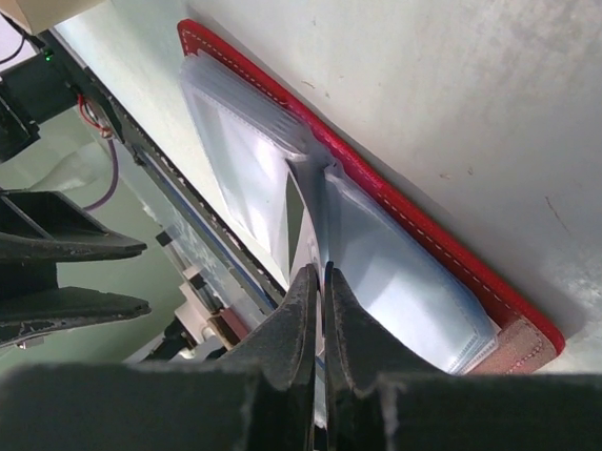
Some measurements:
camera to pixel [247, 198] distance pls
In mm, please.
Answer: 177 millimeters
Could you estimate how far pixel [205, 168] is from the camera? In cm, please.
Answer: 30.1 centimeters
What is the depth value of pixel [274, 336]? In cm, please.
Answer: 8.7 centimeters
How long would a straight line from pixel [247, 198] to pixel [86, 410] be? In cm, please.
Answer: 14.7 centimeters
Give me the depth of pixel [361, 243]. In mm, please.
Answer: 135 millimeters
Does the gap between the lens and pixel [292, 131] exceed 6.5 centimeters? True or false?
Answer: True
